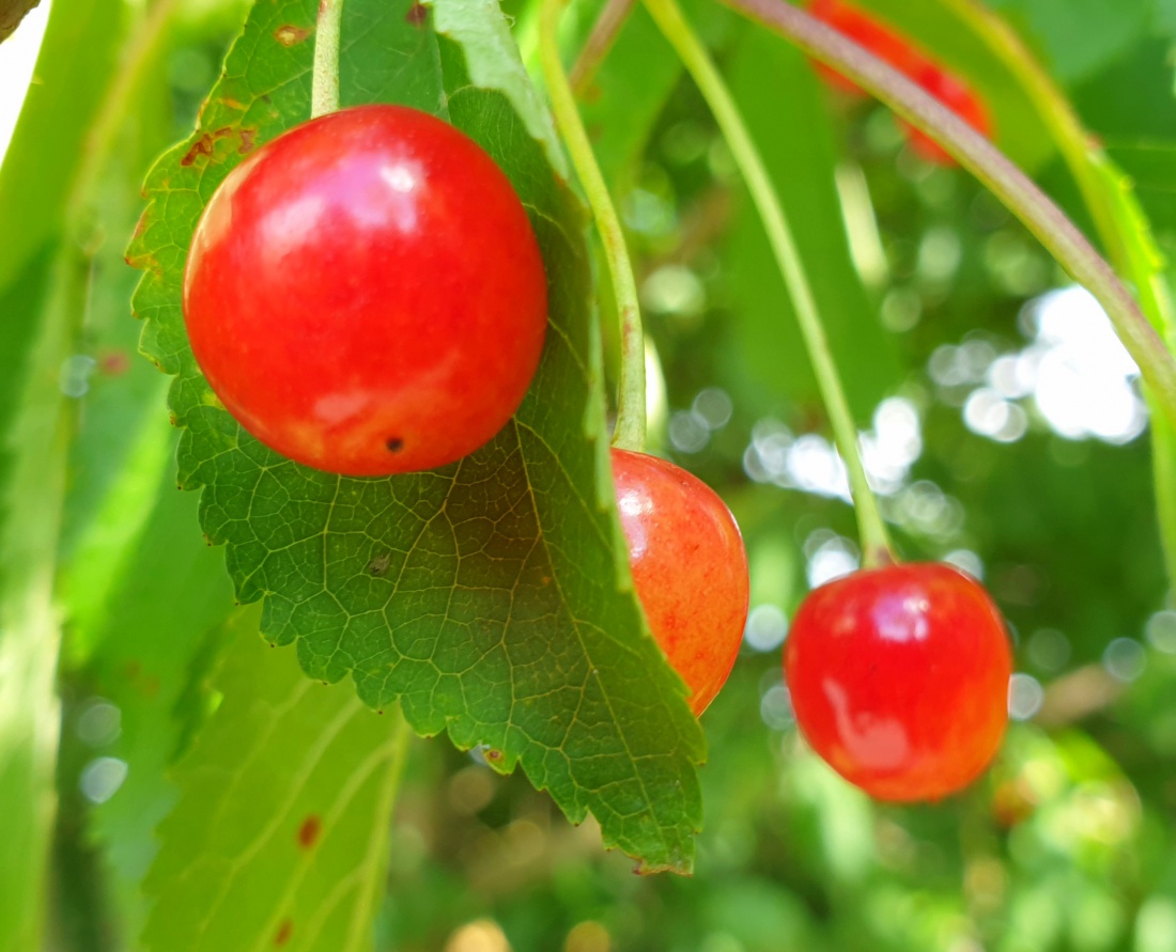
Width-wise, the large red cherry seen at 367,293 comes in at 0.020 m.
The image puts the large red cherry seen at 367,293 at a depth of 0.093 m.
